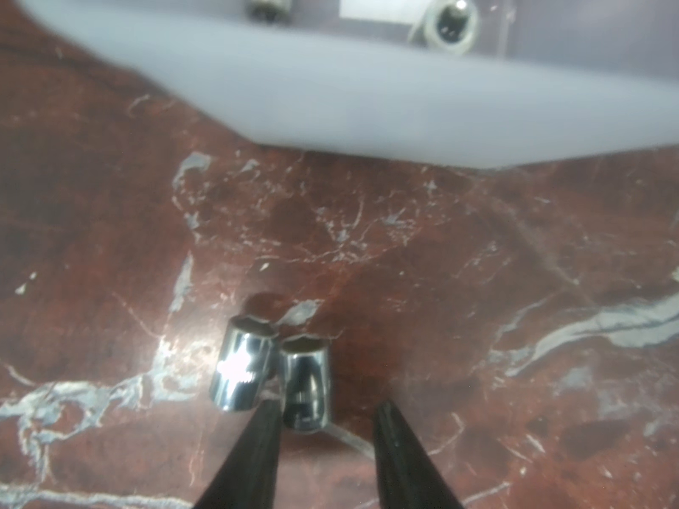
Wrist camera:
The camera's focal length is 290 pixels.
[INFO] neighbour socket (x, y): (240, 369)
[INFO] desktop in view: yep
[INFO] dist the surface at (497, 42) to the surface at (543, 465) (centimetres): 15.4
